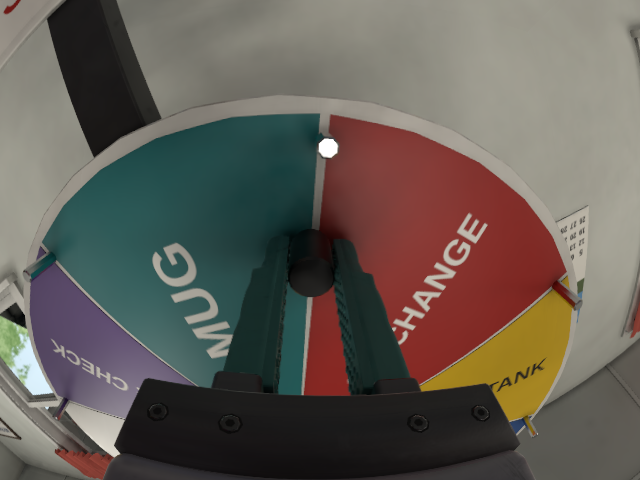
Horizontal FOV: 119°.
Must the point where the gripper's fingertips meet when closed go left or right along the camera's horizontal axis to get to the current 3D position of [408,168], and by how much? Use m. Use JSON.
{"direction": "right", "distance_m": 0.052}

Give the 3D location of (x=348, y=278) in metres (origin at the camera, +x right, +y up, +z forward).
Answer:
(0.012, -0.016, 0.127)

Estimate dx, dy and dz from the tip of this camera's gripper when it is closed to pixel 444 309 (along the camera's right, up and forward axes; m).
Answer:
(0.090, -0.041, 0.027)

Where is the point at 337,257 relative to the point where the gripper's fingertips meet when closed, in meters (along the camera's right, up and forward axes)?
(0.013, -0.002, -0.023)

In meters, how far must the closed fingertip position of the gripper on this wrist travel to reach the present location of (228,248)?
0.05

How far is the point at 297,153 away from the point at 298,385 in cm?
16.9

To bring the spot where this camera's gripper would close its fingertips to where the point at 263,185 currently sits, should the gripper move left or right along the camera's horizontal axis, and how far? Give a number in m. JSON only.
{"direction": "left", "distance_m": 0.024}

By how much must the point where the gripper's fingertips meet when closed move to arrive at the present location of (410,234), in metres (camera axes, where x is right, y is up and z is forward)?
(0.057, 0.009, 0.004)

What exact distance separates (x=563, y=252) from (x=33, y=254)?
1.349ft

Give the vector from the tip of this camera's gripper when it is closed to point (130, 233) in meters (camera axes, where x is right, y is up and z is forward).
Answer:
(-0.111, 0.010, -0.004)

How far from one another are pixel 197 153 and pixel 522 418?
16.92 inches

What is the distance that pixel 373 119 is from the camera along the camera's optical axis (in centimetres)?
14.7

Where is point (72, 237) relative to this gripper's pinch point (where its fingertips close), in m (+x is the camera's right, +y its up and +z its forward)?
(-0.164, 0.008, -0.005)

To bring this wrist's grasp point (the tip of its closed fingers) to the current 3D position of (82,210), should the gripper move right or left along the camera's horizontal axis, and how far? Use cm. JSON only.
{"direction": "left", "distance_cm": 14.7}

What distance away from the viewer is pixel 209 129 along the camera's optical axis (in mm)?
144

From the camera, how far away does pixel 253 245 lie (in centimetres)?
17.1

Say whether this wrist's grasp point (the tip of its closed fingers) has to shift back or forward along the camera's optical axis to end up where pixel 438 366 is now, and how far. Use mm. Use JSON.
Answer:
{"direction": "forward", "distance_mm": 50}

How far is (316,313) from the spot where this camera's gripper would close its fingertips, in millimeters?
46

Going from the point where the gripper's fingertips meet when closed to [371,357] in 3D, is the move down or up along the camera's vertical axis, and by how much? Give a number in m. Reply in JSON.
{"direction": "down", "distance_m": 0.028}

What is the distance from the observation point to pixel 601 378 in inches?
35.03
